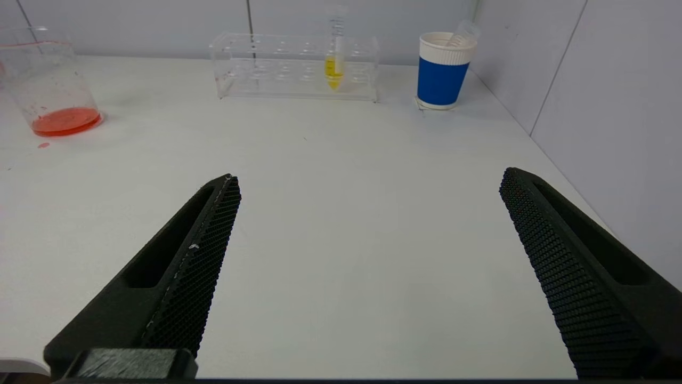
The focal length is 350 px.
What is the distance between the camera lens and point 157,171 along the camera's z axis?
1.195 feet

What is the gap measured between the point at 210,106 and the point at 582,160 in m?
0.464

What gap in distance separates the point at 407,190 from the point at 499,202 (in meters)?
0.091

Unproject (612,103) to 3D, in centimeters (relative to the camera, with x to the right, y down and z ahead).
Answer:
(25.0, -8.7, 32.0)

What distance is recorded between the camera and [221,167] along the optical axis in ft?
1.225

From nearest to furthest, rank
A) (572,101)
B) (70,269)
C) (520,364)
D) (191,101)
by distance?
(520,364) → (70,269) → (572,101) → (191,101)

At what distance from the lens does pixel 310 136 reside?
432mm

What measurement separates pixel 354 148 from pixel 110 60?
0.531 meters

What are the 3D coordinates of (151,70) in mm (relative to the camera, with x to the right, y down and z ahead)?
(-336, -220, 600)

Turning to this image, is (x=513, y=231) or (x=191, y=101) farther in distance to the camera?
(x=191, y=101)

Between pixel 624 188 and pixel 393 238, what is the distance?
0.212m

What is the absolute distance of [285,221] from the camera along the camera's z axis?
0.311 metres

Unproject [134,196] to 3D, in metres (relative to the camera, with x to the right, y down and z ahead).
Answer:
(-0.202, -0.001, 0.332)

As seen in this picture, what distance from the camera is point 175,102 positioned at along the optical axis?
49.7 centimetres

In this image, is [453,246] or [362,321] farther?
[453,246]

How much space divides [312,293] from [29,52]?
1.274 ft

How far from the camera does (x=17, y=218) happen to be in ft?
0.993

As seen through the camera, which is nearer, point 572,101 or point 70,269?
point 70,269

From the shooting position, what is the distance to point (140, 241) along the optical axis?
286 mm

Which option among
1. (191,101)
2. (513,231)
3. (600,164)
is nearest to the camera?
(513,231)

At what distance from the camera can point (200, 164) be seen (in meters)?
0.378

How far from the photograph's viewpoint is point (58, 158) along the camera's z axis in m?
0.377

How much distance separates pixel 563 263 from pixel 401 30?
641mm
